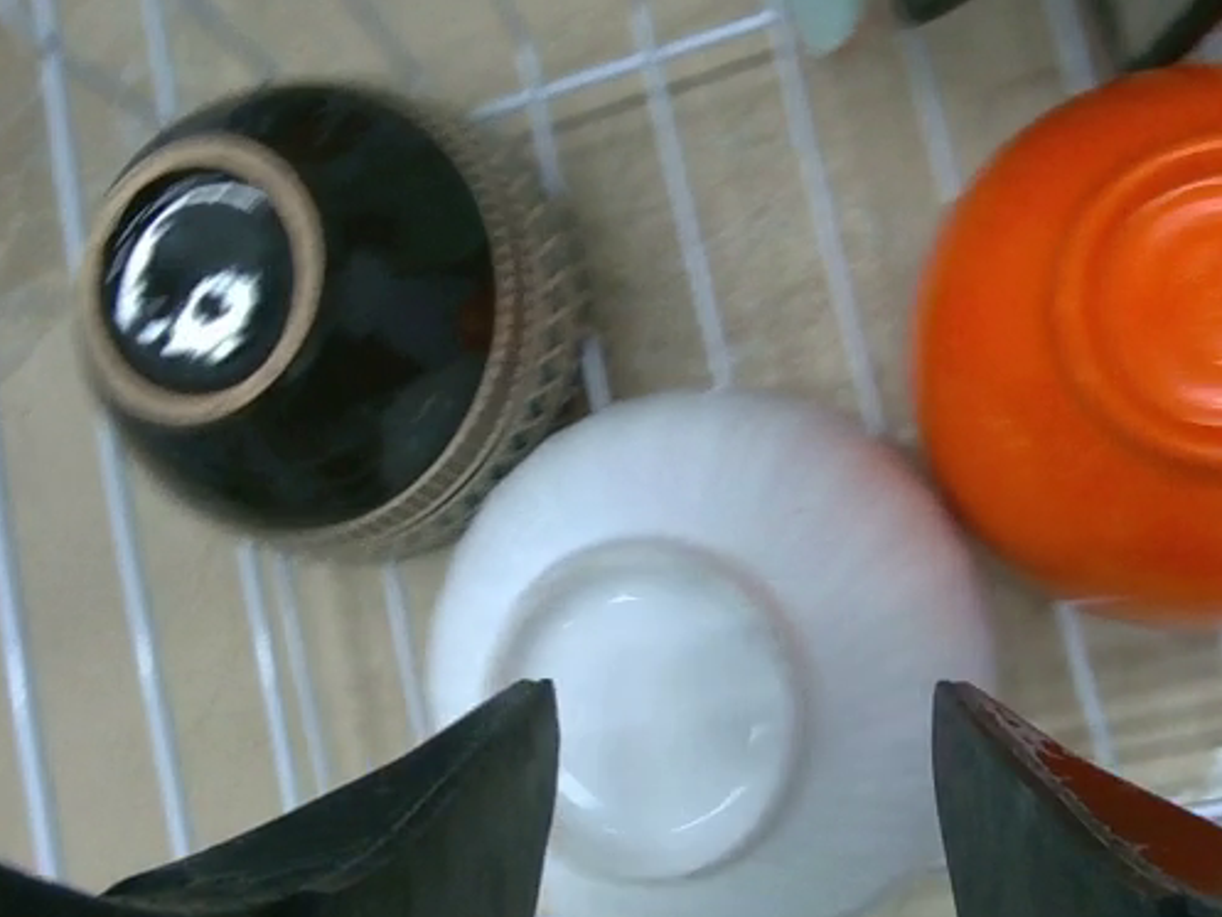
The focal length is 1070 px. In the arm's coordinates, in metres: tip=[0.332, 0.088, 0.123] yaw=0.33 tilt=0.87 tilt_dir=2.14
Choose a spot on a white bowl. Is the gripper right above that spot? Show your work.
White bowl: at (714, 564)
Where the gripper would land: (781, 679)
Gap right in the picture ≈ -0.010 m
Gap up in the picture ≈ 0.017 m
Picture right, in the arm's axes = (cos(yaw), sin(yaw)) = (cos(0.33), sin(0.33)) = (0.946, 0.324)
Picture up, in the arm's axes = (-sin(yaw), cos(yaw)) = (-0.324, 0.946)
Move = gap right × picture right + gap up × picture up = -0.010 × (0.946, 0.324) + 0.017 × (-0.324, 0.946) = (-0.015, 0.013) m
Target = tip + move = (0.332, 0.088) + (-0.015, 0.013) = (0.317, 0.101) m
Distance to move = √((-0.015)² + 0.013²) = 0.01985 m
Lined up (within 0.02 m)? 0.01985 < 0.02, so yes
